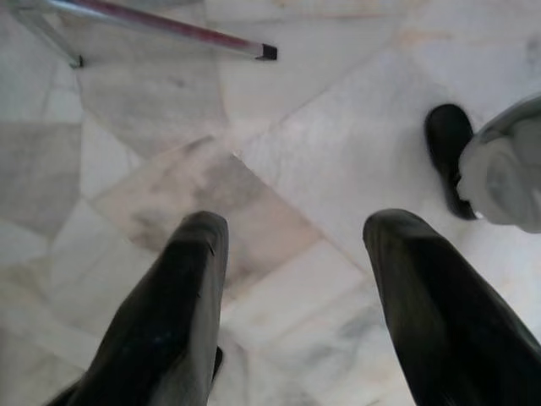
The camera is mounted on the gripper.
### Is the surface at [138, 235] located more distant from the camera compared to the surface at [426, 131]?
yes

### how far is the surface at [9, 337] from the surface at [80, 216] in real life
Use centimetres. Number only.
44.1

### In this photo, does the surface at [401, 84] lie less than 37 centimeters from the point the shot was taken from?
no

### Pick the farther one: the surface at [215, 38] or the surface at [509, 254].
surface at [509, 254]

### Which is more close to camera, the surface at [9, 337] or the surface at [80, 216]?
surface at [80, 216]

